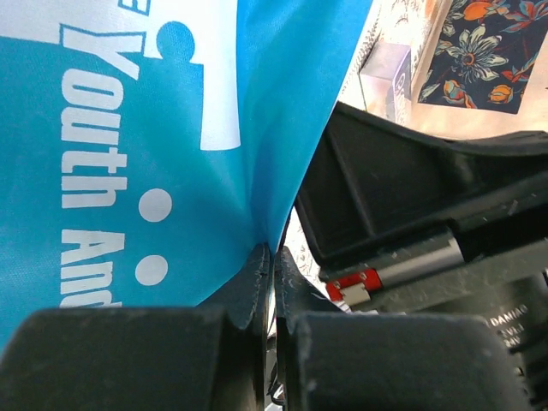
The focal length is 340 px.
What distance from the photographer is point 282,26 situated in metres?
0.126

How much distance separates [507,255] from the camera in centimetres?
10.6

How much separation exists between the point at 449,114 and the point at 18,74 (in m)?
0.528

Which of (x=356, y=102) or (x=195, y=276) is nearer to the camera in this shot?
(x=195, y=276)

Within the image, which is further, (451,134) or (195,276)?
(451,134)

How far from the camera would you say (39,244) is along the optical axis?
10.5 centimetres

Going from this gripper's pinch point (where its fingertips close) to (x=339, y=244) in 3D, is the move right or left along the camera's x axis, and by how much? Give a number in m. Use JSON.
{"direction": "right", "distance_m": 0.027}

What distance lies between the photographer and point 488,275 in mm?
109

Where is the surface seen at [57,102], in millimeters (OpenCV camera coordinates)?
(-63, -31, 96)

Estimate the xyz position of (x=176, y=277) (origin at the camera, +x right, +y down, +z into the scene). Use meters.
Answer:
(-0.041, 0.029, 0.138)

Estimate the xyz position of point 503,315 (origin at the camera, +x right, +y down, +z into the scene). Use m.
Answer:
(0.082, 0.039, 0.119)

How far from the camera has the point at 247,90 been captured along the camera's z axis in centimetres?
13.1

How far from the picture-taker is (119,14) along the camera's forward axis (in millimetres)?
98

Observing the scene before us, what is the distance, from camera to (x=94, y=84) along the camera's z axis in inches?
3.96

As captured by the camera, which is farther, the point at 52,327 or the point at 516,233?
the point at 516,233

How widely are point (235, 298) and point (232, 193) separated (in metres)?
0.061

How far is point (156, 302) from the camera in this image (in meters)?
0.137

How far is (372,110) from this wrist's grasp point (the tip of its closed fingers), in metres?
0.295

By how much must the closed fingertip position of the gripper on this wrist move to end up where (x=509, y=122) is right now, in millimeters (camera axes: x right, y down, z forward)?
(320, -137, 298)

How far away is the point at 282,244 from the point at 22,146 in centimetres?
9.2

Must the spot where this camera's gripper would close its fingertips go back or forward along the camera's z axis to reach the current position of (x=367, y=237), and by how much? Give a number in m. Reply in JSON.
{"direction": "back", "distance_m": 0.022}

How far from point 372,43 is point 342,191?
0.276 m

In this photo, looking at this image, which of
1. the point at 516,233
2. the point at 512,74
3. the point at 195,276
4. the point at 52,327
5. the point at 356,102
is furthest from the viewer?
the point at 512,74

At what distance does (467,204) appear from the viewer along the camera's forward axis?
4.52 inches

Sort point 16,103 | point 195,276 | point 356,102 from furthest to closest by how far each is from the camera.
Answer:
point 356,102
point 195,276
point 16,103

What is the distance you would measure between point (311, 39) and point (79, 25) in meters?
0.076

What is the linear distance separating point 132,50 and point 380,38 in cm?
32.4
